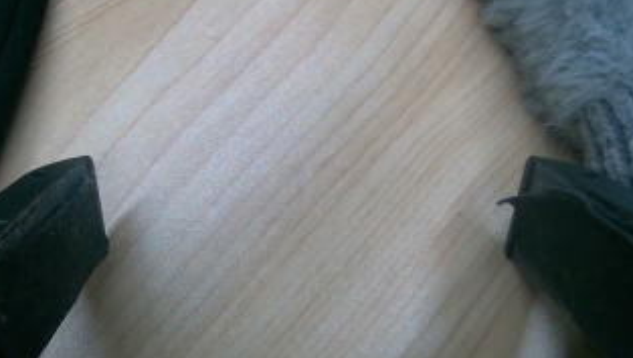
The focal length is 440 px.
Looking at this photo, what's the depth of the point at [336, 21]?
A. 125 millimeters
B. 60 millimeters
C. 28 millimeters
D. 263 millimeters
A.
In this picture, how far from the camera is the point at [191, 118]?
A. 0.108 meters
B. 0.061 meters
A.
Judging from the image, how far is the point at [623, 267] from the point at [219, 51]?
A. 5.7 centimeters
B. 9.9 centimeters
B.
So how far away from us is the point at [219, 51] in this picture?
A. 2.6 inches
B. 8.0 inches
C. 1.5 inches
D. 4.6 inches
D.
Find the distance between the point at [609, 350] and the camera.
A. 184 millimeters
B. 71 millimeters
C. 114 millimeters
B.
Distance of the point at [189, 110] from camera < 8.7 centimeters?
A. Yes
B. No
B.
